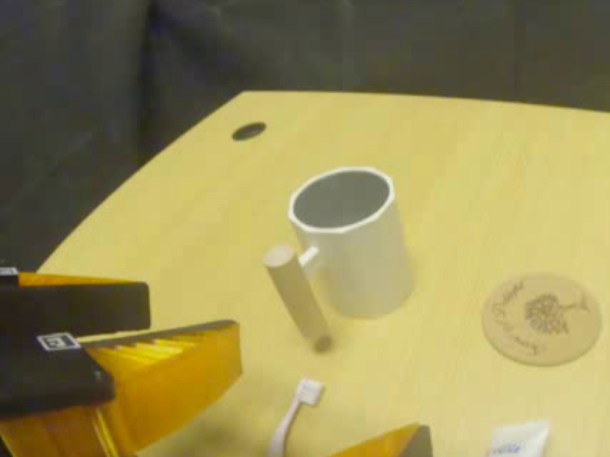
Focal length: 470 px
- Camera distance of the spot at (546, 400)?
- 26.6cm
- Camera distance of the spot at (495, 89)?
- 71.5cm
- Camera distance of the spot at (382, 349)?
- 34.8cm
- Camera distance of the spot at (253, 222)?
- 54.9cm
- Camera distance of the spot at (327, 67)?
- 90.7cm
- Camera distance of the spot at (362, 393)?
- 32.1cm
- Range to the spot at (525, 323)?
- 32.0cm
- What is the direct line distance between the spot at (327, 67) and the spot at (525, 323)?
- 75.4cm
